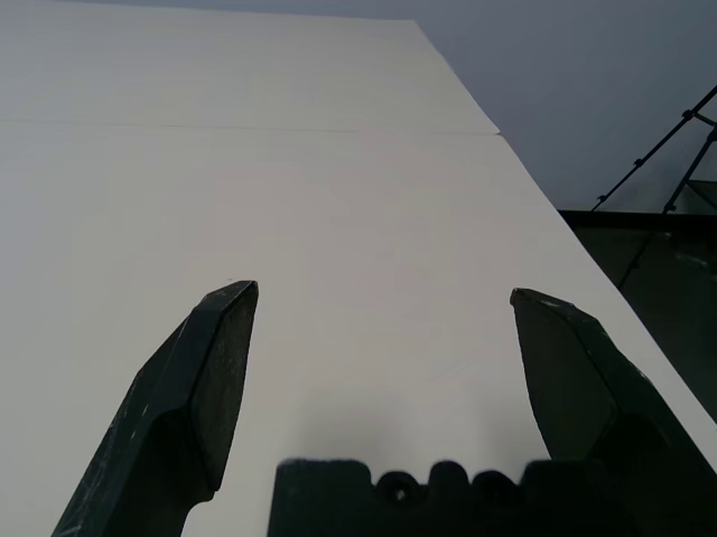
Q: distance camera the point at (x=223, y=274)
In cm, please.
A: 26.0 cm
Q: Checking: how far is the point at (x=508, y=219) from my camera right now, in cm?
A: 31.1 cm
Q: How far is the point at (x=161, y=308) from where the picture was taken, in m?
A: 0.237 m
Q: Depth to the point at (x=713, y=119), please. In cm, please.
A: 129.8 cm
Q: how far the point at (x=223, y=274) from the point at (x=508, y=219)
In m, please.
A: 0.197 m
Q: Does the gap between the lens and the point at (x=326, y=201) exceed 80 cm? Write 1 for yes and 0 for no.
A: 0
